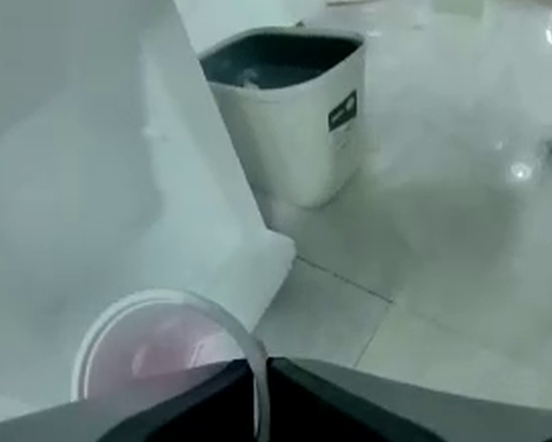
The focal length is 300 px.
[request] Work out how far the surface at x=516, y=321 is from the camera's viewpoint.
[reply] roughly 29.8 centimetres
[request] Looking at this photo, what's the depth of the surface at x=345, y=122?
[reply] roughly 38.5 centimetres
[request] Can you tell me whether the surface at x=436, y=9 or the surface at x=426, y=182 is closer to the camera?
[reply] the surface at x=426, y=182
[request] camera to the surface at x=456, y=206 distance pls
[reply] roughly 40.8 centimetres
